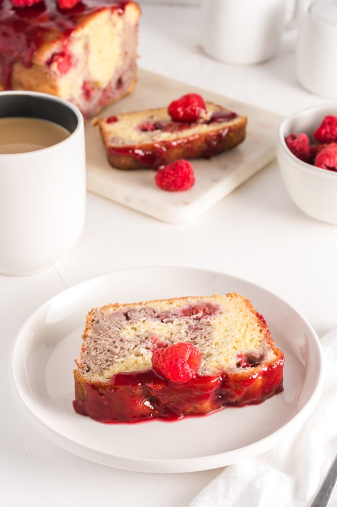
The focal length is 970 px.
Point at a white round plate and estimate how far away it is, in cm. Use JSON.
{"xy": [160, 436], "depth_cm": 54.2}
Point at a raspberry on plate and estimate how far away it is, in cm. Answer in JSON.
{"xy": [177, 362], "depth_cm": 53.5}
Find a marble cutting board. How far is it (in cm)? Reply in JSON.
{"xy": [205, 170], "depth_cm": 78.7}
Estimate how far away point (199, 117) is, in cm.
80.8
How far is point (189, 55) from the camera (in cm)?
106.0
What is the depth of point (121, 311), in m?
0.603
